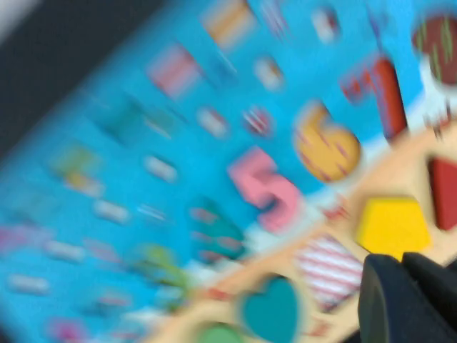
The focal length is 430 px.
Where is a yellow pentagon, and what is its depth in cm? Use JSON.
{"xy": [393, 229], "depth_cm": 24.3}
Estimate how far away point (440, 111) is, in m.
0.245
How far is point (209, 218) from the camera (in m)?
0.260
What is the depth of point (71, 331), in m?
0.270
